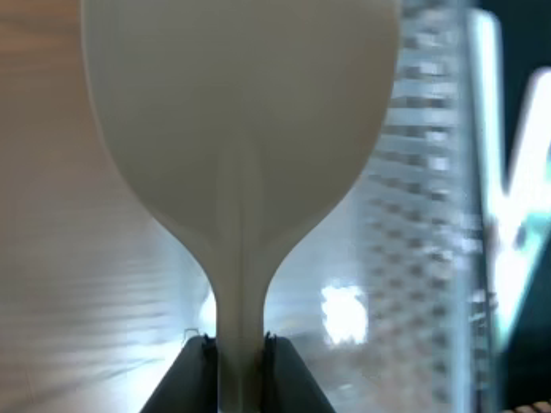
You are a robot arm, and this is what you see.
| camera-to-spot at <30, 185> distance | 0.263 m |
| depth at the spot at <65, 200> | 0.268 m |
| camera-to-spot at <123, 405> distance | 0.296 m |
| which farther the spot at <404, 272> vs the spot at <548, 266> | the spot at <548, 266> |
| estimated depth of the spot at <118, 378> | 0.293 m |
